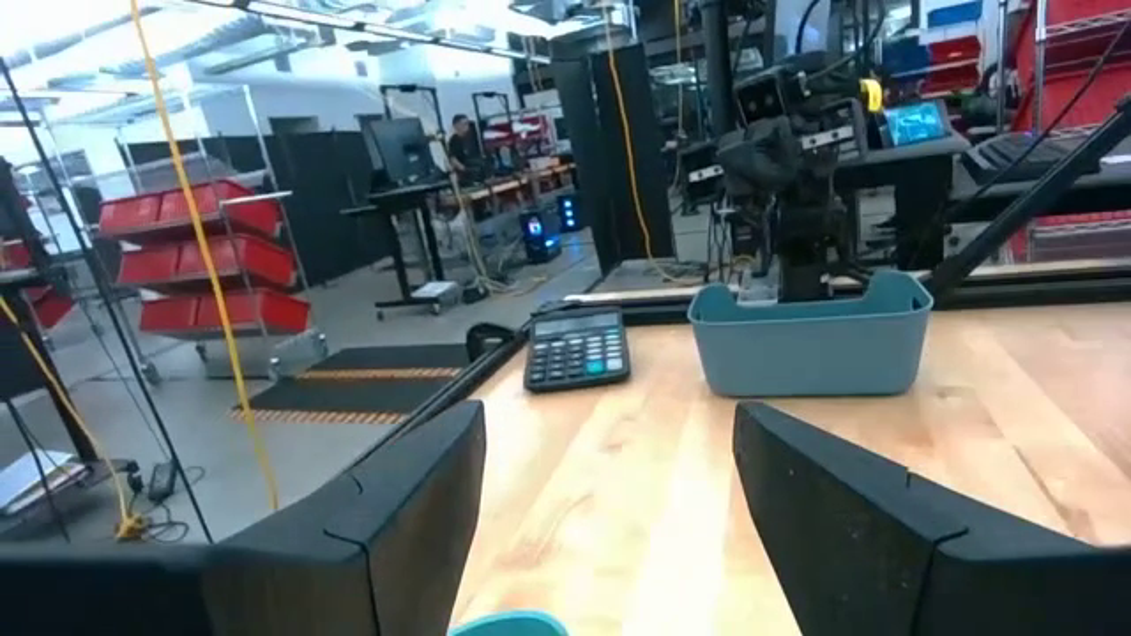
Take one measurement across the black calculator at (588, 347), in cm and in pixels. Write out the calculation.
Real size ≈ 11.5 cm
Edge pixels: (529, 354), (625, 343)
Size in the image = sqrt((625 - 529)^2 + (354 - 343)^2) = 97 px
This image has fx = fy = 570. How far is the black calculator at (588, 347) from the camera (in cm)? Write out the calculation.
Distance from the camera = focal length * real size / size in the image = 570 * 11.5 / 97 = 67.6 cm
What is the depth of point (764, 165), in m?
0.522
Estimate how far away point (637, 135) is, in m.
4.417
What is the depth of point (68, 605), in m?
0.036
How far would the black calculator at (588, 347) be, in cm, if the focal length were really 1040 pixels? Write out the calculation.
Distance from the camera = focal length * real size / size in the image = 1040 * 11.5 / 97 = 123.3 cm
